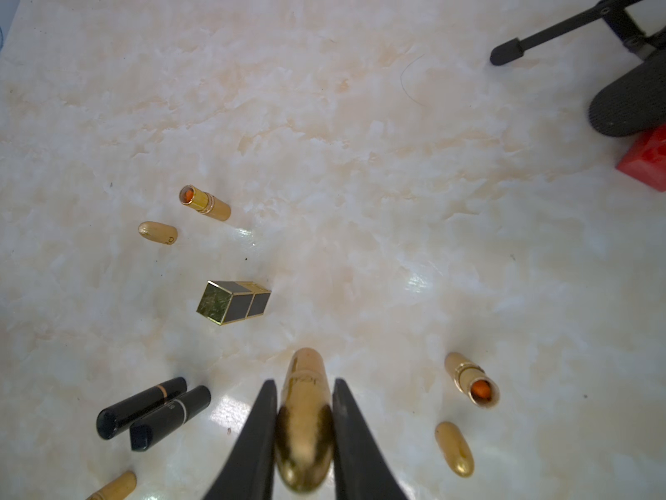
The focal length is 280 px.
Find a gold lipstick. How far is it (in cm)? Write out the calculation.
Position in the image: (303, 433)
Edges: (277, 420), (332, 420)
Apparent span = 332 - 277 = 55 px
Real span ≈ 1.6 cm
Distance = focal length * real span / apparent span = 280 * 1.6 / 55 = 8.1 cm
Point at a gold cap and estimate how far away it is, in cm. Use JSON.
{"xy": [453, 445], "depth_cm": 19.1}
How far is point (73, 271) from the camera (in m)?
0.332
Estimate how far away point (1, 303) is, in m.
0.356
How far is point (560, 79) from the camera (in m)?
0.229
